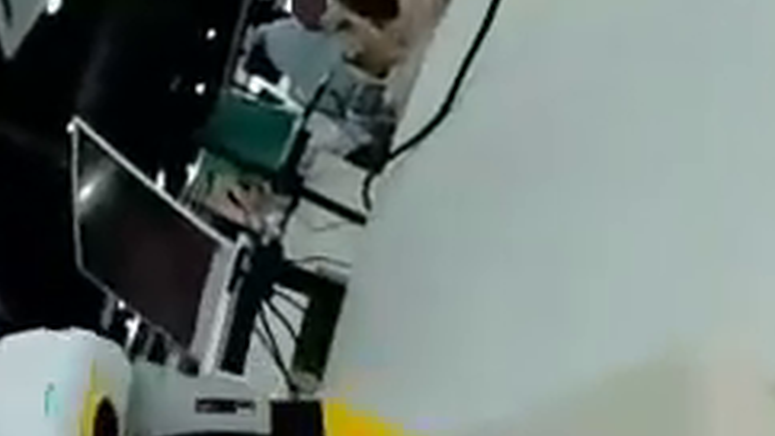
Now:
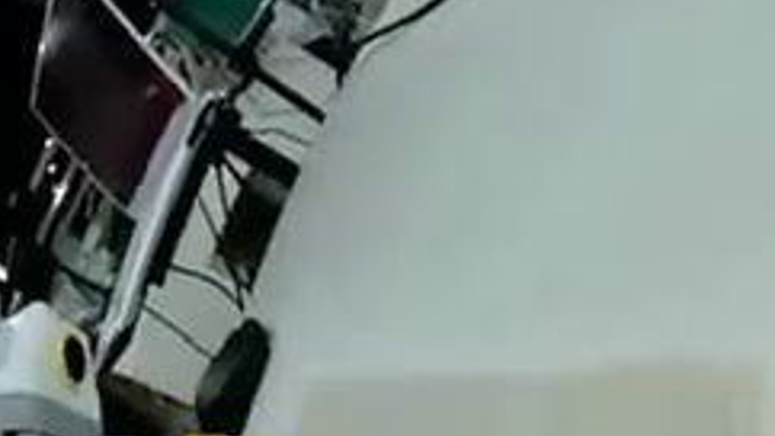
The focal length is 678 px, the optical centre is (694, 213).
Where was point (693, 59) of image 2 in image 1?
[662, 165]
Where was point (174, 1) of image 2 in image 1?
[210, 135]
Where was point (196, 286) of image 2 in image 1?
hidden
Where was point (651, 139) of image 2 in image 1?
[631, 259]
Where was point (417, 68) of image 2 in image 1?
[432, 188]
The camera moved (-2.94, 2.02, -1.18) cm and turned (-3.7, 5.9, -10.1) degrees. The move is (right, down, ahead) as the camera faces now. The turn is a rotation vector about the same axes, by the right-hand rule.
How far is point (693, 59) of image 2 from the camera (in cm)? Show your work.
Match in image 1: (662, 165)
Lens distortion: small
With the camera's turn undone = (662, 165) rotated by (3.7, -5.9, 10.1) degrees = (604, 109)
Shift in x = 604 - 693 = -89 px
Pixels from centre = 604 - 694 = -90 px
Depth = (focal length * move right - pixels from centre * move ahead) / shift = (678 * (-2.94) - (-90) * (-1.18)) / (-89) = (-1993.32 - 106.2) / (-89) = -2099.52 / (-89) = 23.6 cm
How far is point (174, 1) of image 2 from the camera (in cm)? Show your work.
Match in image 1: (210, 135)
Lens distortion: too large to triangulate
Estimated depth ~ 140.3 cm
